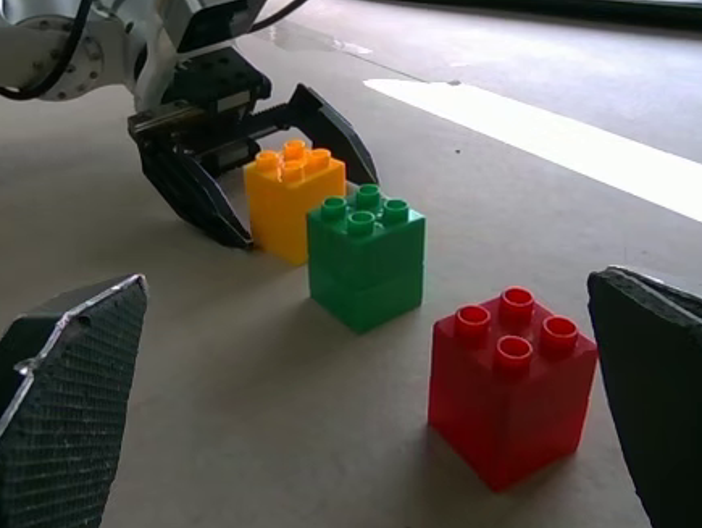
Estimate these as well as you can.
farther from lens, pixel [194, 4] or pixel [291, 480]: Pixel [194, 4].
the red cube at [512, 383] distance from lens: 16.2 cm.
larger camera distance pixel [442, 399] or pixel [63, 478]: Pixel [442, 399].
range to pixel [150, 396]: 20.5 cm.
